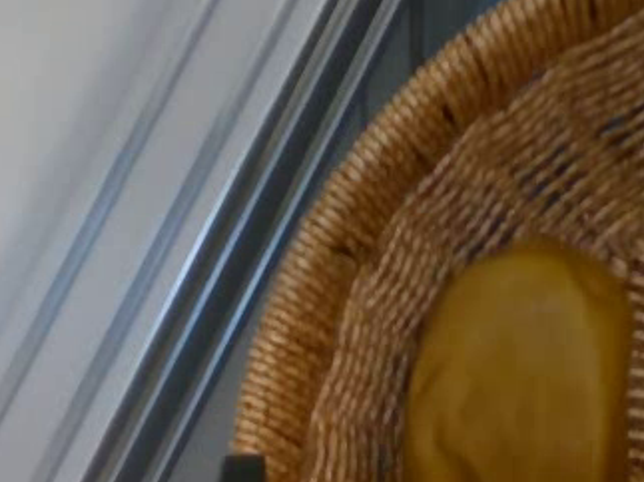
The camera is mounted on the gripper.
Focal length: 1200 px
1. Please report the distance between the lens and pixel x=643, y=74. Report lengths in centimeters.
29.3
2. Which is farther out, pixel x=345, y=130 or pixel x=306, y=240?
pixel x=345, y=130
3. Does pixel x=619, y=190 or pixel x=96, y=92 sit farther from the camera?
pixel x=96, y=92
4. Checking: how far is pixel x=527, y=433 from my camera right now in centimeters?
26.0
5. Tell me the distance from the viewpoint to pixel x=507, y=92. Report lengths in centimeters.
28.7
